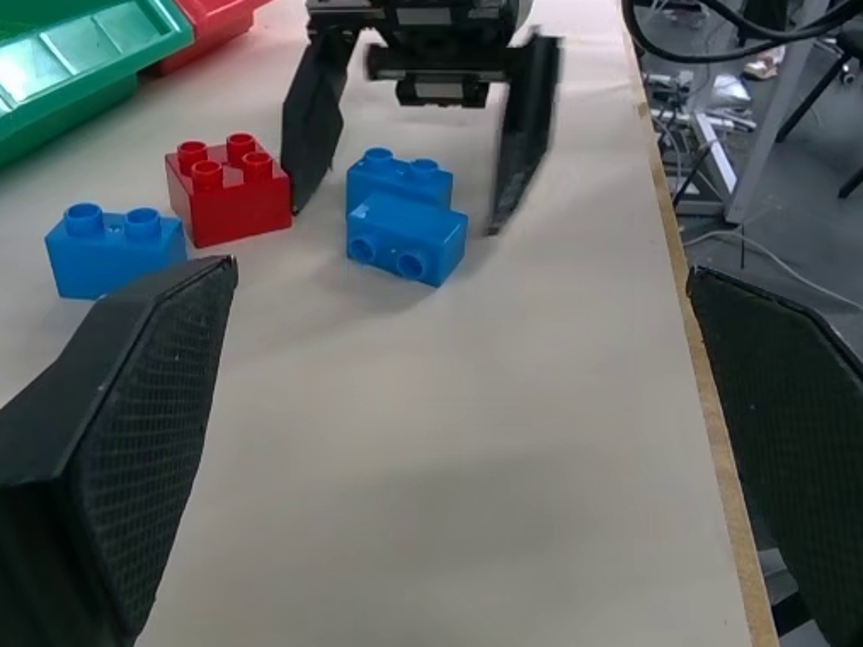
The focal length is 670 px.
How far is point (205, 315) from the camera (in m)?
0.087
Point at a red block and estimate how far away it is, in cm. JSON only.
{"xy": [230, 191], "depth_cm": 20.6}
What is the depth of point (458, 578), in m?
0.122
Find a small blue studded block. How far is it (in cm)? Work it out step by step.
Location: (419, 179)
Opposite edges: (348, 180), (452, 176)
Size in pixels = √((452 − 348)² + (180 − 176)²) = 104 px
Physical size ≈ 3.3 cm
Distance = focal length × physical size / size in pixels = 670 × 3.3 / 104 = 21.3 cm
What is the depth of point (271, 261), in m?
0.208
